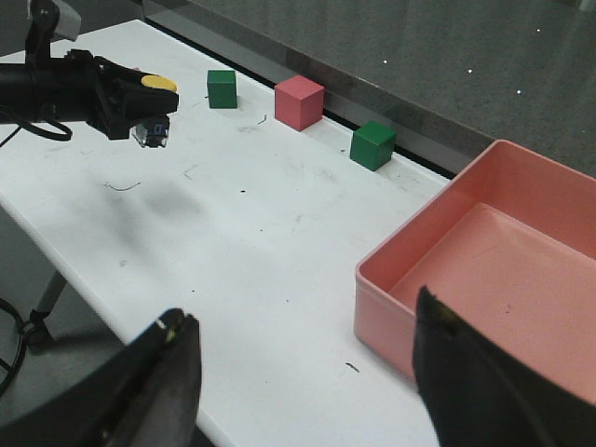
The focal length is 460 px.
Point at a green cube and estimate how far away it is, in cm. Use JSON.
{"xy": [373, 140], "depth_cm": 67.2}
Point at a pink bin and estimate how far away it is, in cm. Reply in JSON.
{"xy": [501, 246], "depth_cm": 58.6}
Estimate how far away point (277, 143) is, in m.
0.736
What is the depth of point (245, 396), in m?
0.436
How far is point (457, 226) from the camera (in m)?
0.607
